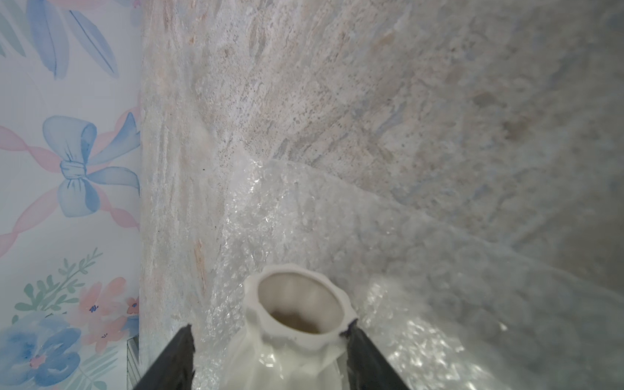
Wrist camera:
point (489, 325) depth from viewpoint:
10.1 centimetres
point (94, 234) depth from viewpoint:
37.6 centimetres
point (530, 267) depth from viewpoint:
9.4 centimetres
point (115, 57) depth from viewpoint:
34.9 centimetres
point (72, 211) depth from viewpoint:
34.6 centimetres
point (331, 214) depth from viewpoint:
14.1 centimetres
